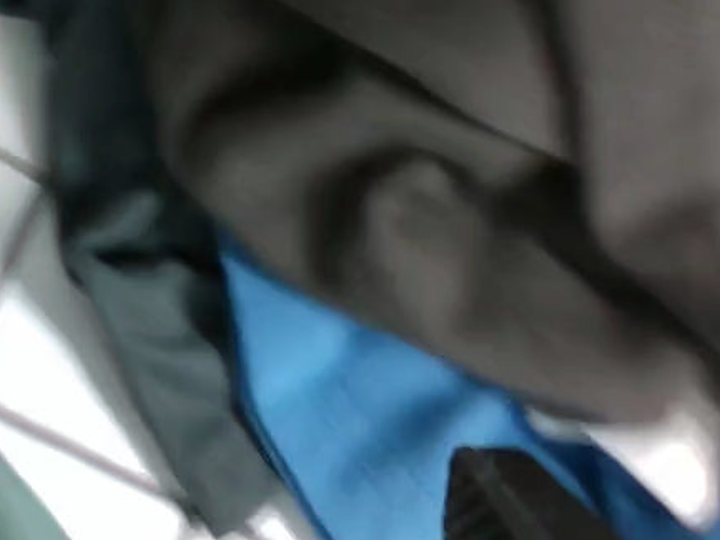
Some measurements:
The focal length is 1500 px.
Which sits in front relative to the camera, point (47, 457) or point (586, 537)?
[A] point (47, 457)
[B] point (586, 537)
B
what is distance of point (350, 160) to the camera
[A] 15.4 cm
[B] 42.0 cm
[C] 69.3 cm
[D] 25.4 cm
D
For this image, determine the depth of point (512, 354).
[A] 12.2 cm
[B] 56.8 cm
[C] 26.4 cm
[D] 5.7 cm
C
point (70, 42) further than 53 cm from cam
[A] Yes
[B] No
B
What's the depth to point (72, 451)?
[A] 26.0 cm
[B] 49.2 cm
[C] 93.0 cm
A
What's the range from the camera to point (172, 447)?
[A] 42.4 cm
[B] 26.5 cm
B
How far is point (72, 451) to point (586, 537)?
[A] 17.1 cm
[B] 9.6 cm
A
